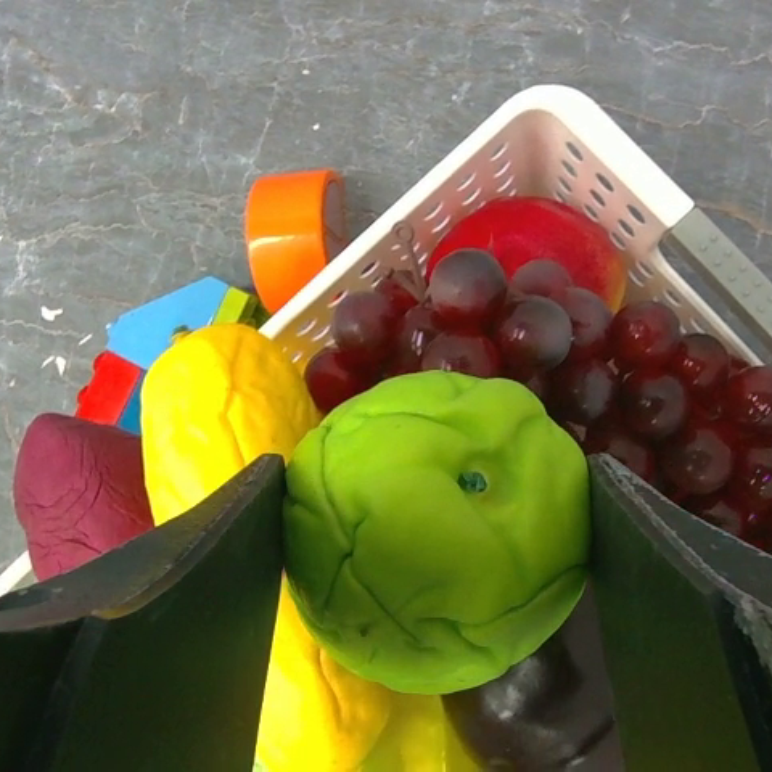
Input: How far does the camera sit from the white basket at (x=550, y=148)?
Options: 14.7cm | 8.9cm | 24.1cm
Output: 24.1cm
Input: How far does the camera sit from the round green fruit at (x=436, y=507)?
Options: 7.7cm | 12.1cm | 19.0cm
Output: 12.1cm
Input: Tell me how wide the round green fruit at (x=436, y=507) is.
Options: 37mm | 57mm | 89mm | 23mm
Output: 57mm
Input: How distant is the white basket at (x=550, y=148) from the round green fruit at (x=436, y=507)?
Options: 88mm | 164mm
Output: 164mm
